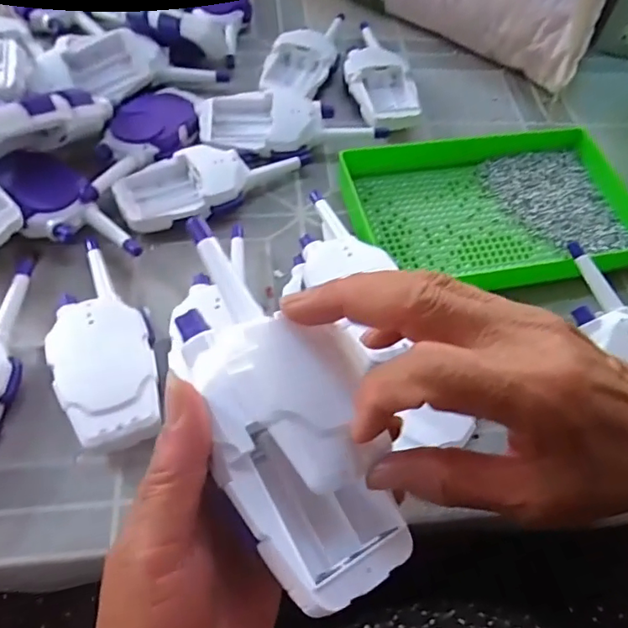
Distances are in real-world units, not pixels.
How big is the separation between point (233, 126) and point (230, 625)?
39.9cm

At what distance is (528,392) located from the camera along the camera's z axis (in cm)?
16.8

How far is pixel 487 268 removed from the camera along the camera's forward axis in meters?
0.444

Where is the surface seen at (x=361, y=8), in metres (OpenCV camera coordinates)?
(0.052, -0.334, 0.598)

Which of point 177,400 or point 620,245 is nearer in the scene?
point 177,400

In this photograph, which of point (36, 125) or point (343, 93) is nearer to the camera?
point (36, 125)

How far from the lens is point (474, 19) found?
52.9 centimetres

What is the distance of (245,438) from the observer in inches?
7.41

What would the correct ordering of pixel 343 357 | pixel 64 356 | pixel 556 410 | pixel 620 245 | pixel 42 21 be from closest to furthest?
pixel 556 410 → pixel 343 357 → pixel 64 356 → pixel 620 245 → pixel 42 21

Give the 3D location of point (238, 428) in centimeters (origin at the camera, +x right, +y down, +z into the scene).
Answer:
(-2.6, 4.0, 19.0)

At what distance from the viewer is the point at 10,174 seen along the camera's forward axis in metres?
0.427

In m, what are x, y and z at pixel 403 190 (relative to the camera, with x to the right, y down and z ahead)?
(0.078, -0.108, 0.477)

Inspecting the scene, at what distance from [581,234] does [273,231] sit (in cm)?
25.8

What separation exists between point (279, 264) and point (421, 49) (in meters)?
0.311

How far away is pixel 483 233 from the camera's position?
45.9cm

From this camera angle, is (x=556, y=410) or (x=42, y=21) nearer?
(x=556, y=410)

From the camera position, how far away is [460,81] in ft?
1.848

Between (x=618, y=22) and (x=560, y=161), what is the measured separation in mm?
207

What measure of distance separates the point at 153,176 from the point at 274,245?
0.372 ft

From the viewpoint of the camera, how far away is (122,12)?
0.508 meters

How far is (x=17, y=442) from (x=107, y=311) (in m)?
0.100

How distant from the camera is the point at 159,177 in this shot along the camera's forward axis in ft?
1.469

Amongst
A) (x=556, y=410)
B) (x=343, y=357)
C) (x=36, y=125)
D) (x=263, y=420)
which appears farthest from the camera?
(x=36, y=125)
